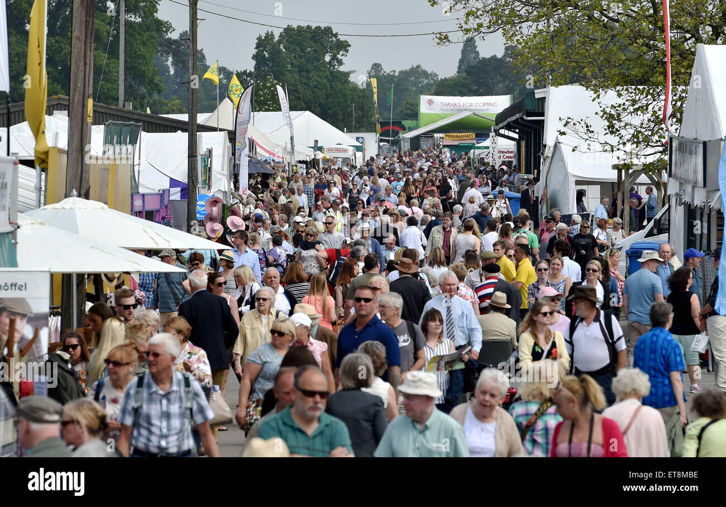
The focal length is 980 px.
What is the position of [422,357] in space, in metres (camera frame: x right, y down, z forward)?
(0.50, 0.87, 8.16)

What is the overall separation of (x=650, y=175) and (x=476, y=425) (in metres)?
19.7

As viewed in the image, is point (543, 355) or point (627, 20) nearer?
point (543, 355)

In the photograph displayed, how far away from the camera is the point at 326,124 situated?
60.3m

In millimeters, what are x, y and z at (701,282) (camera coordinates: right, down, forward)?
(4399, 370, 12727)

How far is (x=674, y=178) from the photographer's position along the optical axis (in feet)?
53.7

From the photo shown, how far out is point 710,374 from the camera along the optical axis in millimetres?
12273

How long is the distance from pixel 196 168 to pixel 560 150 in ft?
36.4

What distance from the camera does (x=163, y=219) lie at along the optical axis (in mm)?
19844

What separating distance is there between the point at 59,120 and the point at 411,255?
1517 centimetres

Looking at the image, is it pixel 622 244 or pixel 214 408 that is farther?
pixel 622 244

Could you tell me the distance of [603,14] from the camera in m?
20.7

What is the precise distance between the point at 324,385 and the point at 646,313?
7026mm

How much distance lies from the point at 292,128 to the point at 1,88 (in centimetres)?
2738

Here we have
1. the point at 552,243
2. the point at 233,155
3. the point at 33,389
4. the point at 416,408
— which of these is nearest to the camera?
the point at 416,408

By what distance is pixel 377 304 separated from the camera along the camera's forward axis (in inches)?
323

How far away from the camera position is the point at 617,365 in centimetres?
821

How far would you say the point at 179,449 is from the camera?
566cm

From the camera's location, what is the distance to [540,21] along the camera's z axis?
21141 millimetres

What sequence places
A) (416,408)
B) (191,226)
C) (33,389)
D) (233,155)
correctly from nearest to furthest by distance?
(416,408)
(33,389)
(191,226)
(233,155)

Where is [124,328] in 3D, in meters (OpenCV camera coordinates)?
(-2.00, 0.63, 8.23)

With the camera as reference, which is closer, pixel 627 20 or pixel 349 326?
pixel 349 326

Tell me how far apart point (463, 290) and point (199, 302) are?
2780mm
